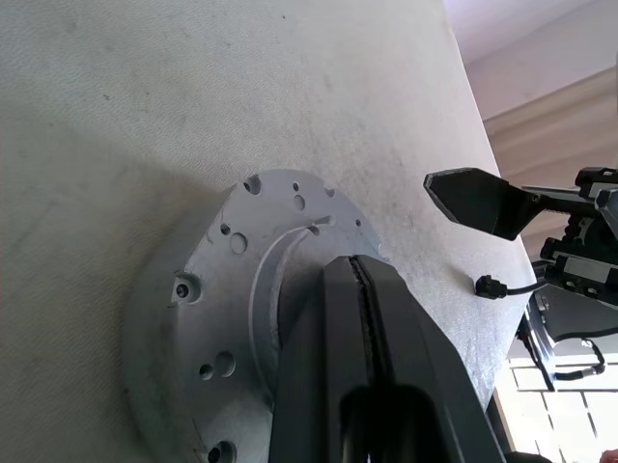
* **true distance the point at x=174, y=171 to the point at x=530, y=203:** 0.176m
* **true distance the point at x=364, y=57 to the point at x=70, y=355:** 0.272m
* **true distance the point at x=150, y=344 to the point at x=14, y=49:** 0.082m
